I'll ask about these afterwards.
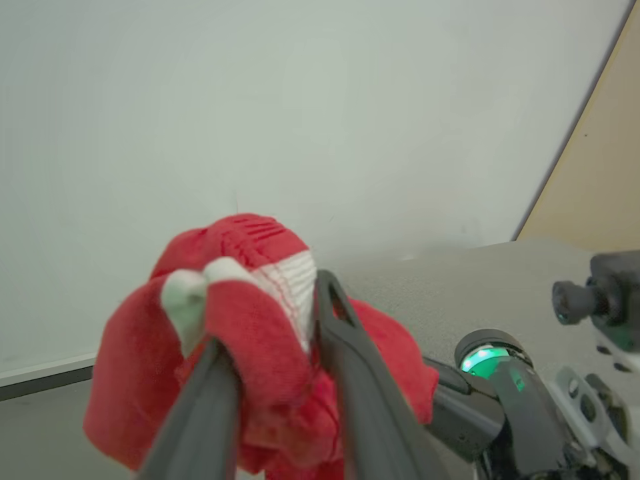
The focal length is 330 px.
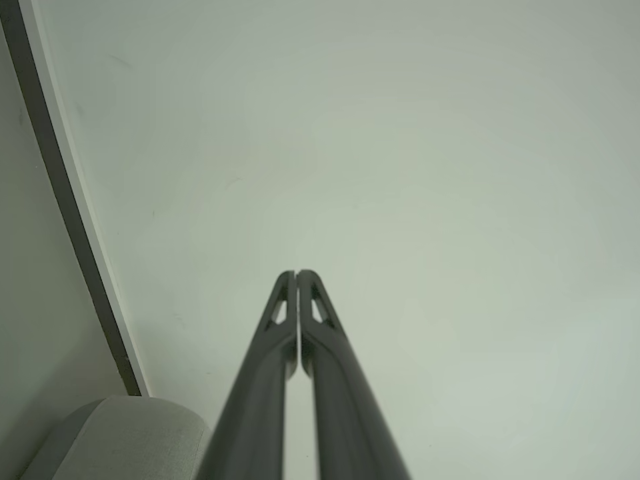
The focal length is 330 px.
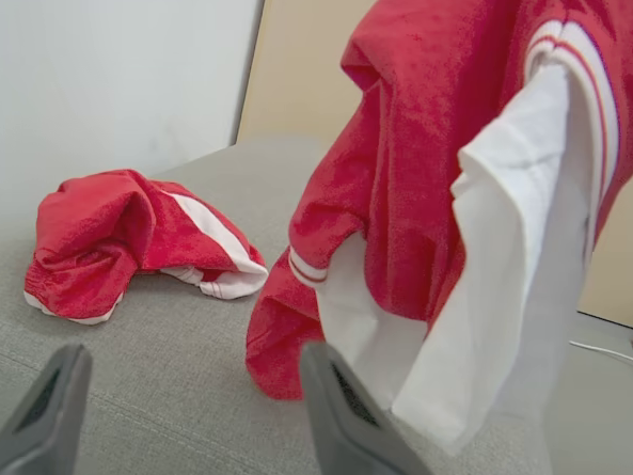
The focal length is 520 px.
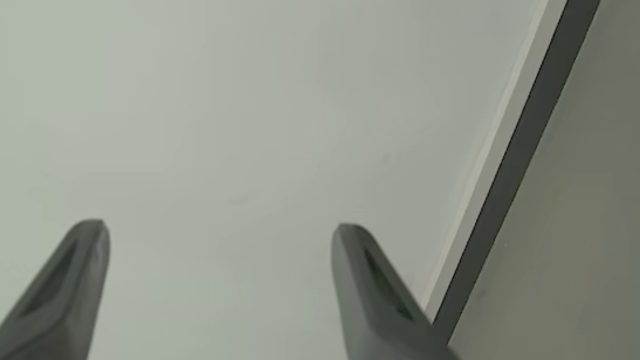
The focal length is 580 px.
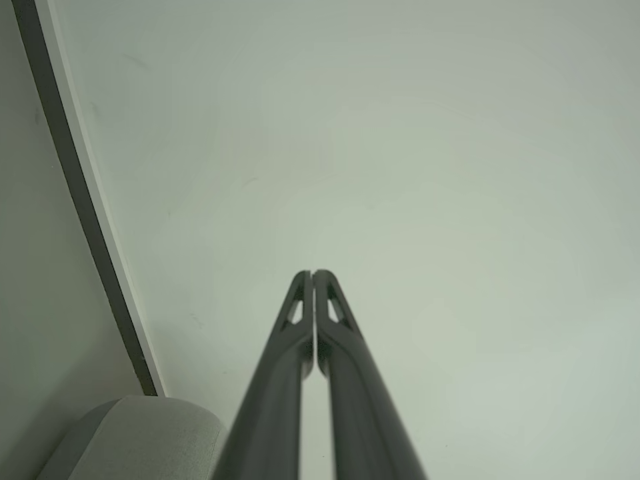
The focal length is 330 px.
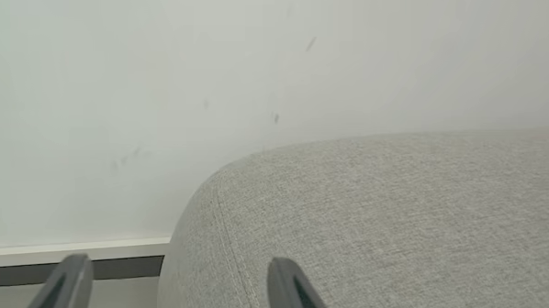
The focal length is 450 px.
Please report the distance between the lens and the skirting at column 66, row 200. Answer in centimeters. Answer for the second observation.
62.0 cm, roughly.

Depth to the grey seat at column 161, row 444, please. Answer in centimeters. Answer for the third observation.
31.2 cm, roughly.

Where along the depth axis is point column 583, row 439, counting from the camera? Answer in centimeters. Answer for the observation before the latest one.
It's about 99.2 cm away.

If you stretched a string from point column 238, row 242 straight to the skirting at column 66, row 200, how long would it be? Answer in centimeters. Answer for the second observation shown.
That's roughly 36.6 cm.

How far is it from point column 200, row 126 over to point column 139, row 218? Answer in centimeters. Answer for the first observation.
My estimate is 20.3 cm.

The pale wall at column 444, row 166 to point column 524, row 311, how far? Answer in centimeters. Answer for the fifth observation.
42.9 cm

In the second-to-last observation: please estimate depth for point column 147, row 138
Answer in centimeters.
59.8 cm or so.

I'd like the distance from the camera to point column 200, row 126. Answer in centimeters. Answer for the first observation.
57.0 cm.

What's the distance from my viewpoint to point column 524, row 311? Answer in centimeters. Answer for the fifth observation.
About 77.5 cm.

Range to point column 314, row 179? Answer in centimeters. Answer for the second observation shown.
I'd say 63.8 cm.

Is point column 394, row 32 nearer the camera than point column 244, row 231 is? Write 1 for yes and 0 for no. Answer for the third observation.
1

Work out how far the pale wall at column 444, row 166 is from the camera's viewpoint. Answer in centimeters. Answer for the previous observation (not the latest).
Its depth is about 62.6 cm.

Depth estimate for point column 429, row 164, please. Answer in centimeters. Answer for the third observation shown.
It's roughly 22.8 cm from the lens.

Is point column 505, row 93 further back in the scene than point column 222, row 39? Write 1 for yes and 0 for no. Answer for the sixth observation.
1

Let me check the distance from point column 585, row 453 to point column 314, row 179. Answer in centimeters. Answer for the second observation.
Roughly 130.0 cm in a straight line.

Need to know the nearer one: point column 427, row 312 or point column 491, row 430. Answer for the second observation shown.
Point column 427, row 312 is the nearer one.

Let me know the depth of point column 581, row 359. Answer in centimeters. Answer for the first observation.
50.6 cm or so.

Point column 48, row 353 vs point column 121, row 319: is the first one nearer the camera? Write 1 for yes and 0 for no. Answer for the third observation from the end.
1

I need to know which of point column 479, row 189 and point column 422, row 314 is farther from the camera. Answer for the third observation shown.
That's point column 422, row 314.

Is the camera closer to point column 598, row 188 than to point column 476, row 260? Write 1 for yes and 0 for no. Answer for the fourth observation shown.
1

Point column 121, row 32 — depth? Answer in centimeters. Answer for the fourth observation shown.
Maybe 58.6 cm.

